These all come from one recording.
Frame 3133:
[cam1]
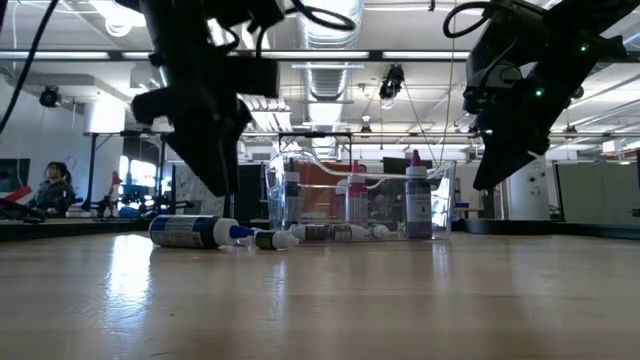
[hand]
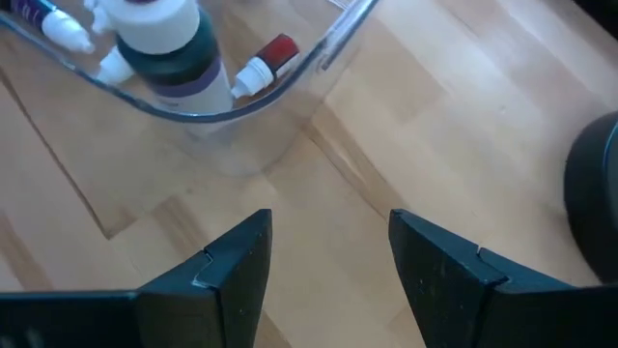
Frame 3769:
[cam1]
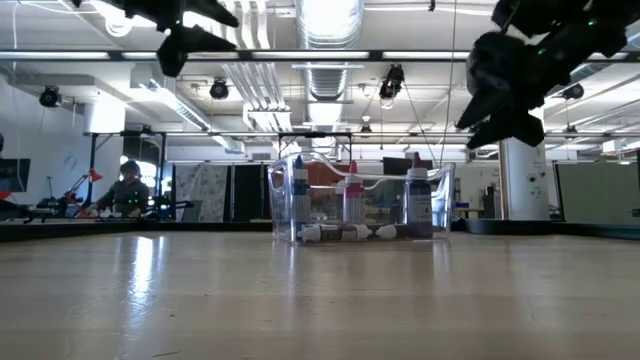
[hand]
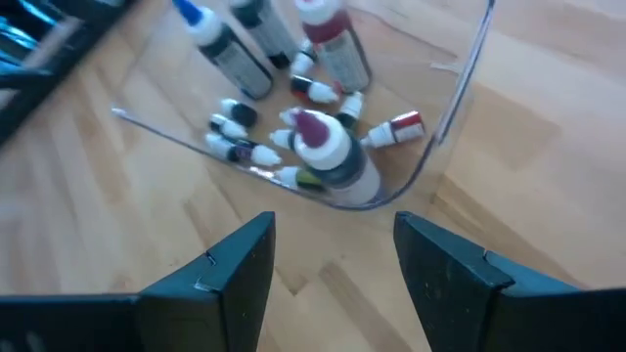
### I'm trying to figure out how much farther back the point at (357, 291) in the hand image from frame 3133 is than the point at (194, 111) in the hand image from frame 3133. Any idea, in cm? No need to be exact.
4 cm

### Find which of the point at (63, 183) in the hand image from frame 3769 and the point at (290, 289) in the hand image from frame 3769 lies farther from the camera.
The point at (63, 183) in the hand image from frame 3769

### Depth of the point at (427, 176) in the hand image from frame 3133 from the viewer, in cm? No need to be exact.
19 cm

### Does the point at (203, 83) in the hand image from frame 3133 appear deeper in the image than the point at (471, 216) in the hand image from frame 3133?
No

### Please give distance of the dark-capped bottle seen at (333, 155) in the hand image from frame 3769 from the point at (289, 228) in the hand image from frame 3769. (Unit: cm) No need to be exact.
12 cm

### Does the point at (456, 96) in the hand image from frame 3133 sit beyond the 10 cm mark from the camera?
Yes

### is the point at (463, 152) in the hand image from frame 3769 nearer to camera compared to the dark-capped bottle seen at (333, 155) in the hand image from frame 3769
No

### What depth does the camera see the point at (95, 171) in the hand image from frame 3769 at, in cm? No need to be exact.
42 cm

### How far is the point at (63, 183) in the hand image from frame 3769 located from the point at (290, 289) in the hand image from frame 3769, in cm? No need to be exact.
39 cm

